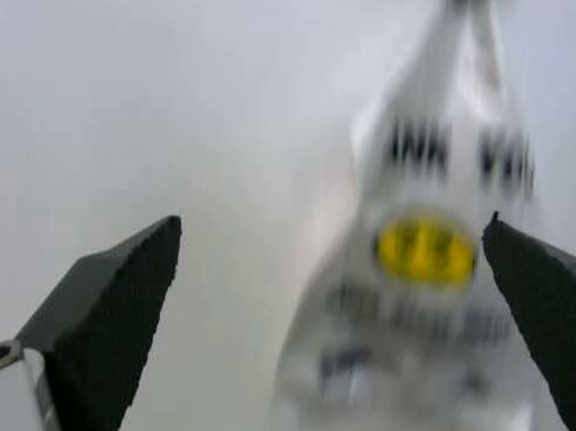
1. In terms of depth, which comes first from the camera: point <128, 259> or point <172, 127>?
point <128, 259>
2. Give me the direct distance from point <378, 268> to point <155, 31>. [cm] Roughly is fine. Number only.
29
3. What is the true 3D distance from point <172, 127> to point <128, 259>? [cm] Roughly is fine. Number only.
30
